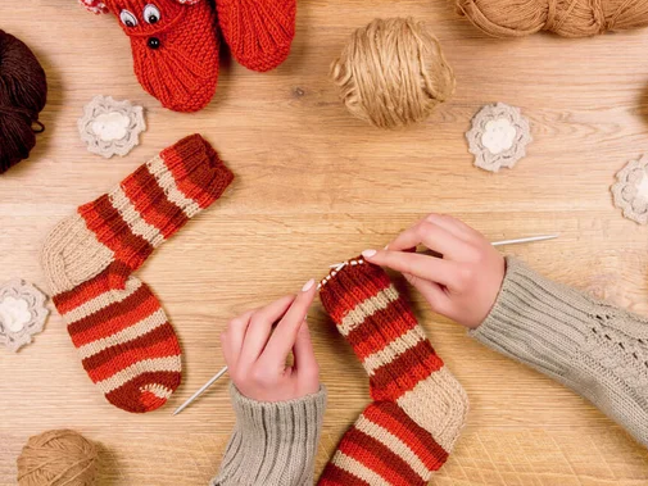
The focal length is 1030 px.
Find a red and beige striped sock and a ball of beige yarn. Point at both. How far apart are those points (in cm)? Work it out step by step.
Red and beige striped sock: pixel (109, 266), depth ≈ 105.6 cm
Ball of beige yarn: pixel (393, 73), depth ≈ 94.3 cm
Difference in the image plane ≈ 34.1 cm
Depth difference = 105.6 - 94.3 = 11.3 cm
Total distance = sqrt(difference in the image plane^2 + depth difference^2) = sqrt(34.1^2 + 11.3^2) = 35.9 cm
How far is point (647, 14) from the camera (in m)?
1.00
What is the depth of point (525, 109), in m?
1.05
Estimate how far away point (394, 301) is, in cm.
103.1
